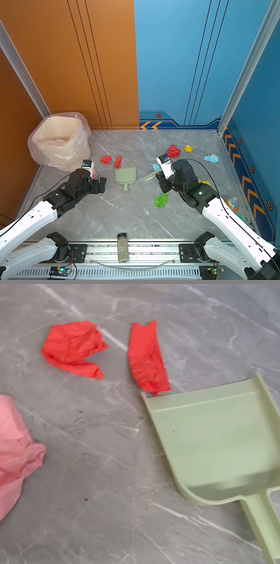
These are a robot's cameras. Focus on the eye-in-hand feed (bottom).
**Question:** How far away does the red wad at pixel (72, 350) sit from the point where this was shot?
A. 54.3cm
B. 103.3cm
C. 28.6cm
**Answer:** C.

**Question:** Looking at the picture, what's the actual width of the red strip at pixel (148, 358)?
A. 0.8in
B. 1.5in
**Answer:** B.

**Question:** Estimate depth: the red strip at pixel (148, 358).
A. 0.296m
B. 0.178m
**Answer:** A.

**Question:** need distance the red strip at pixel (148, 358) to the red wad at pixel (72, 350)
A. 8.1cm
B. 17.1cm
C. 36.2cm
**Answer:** A.

